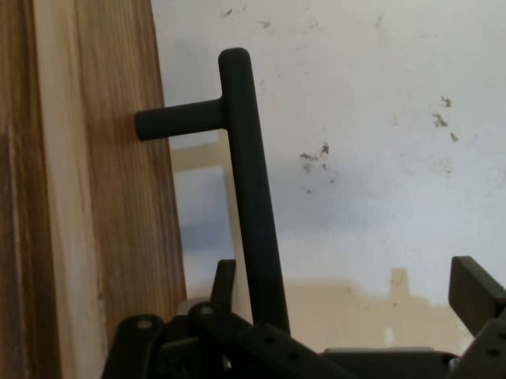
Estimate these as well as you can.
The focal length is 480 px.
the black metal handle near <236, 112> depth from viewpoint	21.2 cm
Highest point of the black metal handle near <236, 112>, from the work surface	7.4 cm
